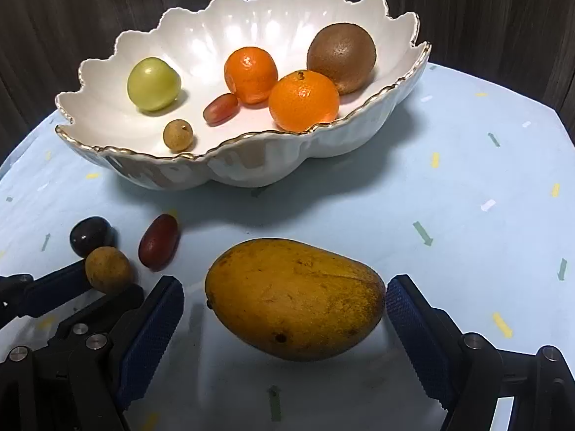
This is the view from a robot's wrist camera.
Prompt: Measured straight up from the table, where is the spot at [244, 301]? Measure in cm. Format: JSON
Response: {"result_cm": 3.1}

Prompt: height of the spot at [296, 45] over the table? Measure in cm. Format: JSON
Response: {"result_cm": 1.9}

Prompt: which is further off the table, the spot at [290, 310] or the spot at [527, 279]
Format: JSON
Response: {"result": "spot at [290, 310]"}

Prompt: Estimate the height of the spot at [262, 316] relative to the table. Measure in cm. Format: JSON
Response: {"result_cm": 2.9}

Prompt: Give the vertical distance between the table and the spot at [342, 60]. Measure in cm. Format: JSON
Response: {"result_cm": 4.5}

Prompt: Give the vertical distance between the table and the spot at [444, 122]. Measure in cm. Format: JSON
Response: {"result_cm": 0.0}

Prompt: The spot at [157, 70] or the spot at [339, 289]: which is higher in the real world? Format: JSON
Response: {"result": "spot at [157, 70]"}

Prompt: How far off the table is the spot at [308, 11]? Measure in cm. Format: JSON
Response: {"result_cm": 5.0}

